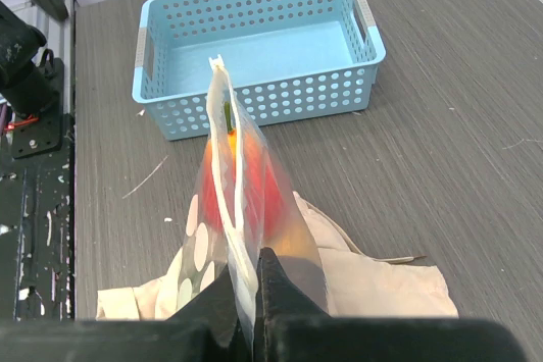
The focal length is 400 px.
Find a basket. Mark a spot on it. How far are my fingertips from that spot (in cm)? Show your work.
Where the fingertips would meet: pixel (254, 255), depth ≈ 14.9 cm
Basket: pixel (302, 57), depth ≈ 58.2 cm
Ahead = object depth − fingertip depth = 58.2 − 14.9 = 43.3 cm
Right of the fingertips ≈ 6.4 cm
Down from the fingertips ≈ -23.6 cm
Straight-line distance = √(ahead² + right² + down²) = √(43.3² + 6.4² + (-23.6)²) = 49.7 cm
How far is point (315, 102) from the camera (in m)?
0.493
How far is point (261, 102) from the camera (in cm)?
48.2
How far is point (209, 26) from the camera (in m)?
0.602
